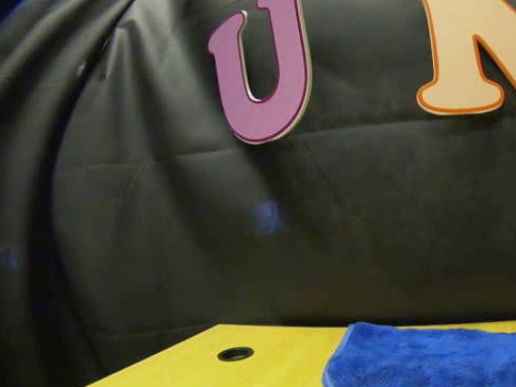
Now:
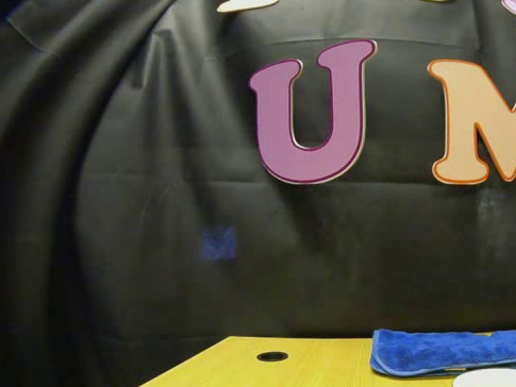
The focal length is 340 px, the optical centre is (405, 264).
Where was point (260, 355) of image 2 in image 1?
[222, 353]
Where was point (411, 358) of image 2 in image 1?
[364, 379]
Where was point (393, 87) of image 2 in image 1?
[358, 13]
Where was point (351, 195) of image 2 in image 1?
[320, 145]
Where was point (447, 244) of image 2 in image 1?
[456, 199]
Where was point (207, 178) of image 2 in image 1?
[175, 153]
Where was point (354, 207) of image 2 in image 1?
[326, 161]
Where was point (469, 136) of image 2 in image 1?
[467, 51]
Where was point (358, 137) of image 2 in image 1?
[303, 68]
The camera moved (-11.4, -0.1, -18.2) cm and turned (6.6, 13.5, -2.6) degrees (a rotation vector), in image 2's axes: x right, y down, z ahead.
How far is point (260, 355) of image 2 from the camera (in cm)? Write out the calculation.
Match in image 1: (222, 353)
Lens distortion: too large to triangulate
Estimated depth ≈ 51.3 cm
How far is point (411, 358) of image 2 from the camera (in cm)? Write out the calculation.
Match in image 1: (364, 379)
Lens distortion: too large to triangulate
Estimated depth ≈ 43.6 cm
